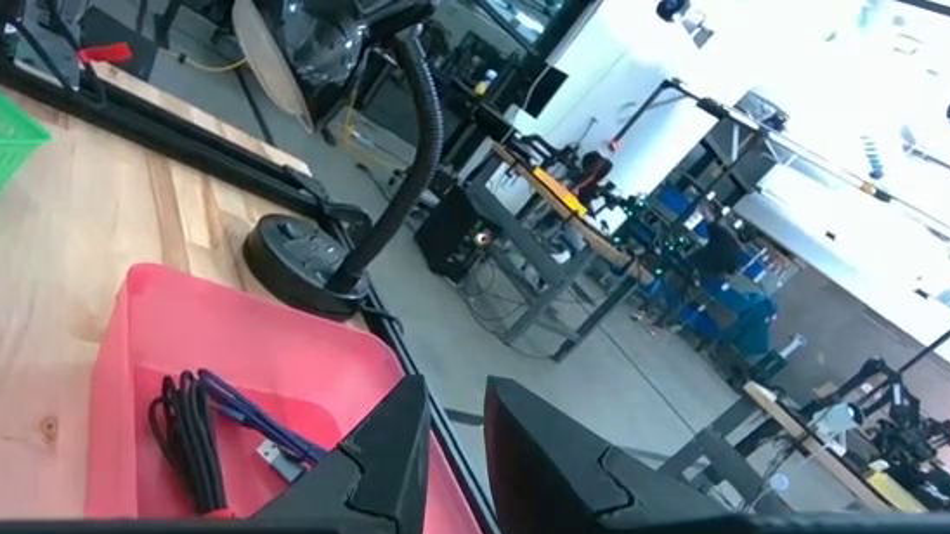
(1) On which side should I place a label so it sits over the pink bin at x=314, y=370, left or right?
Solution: left
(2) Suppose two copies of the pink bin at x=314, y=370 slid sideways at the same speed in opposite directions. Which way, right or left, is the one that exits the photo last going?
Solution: right
